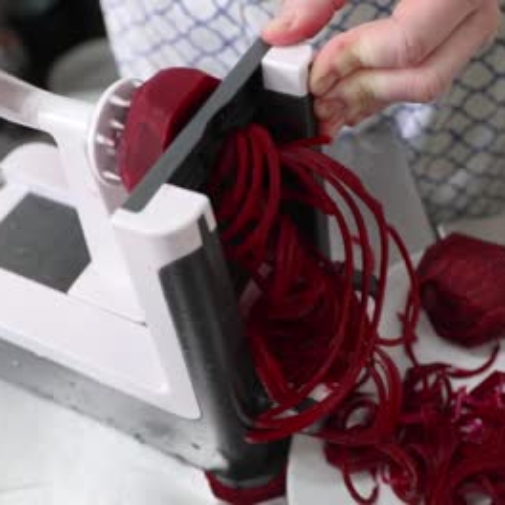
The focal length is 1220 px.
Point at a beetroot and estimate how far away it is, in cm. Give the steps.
Location: (159, 117)
Endpoints: (119, 175), (194, 69)
Size in the image = √((194 - 119)² + (175 - 69)²) = 130 px
Real size ≈ 7.0 cm
Depth = focal length × real size / size in the image = 1220 × 7.0 / 130 = 65.7 cm
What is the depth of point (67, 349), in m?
0.752
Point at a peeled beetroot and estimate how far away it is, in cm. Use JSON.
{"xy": [473, 289], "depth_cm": 78.0}
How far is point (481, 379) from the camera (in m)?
0.787
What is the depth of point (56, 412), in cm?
83.8
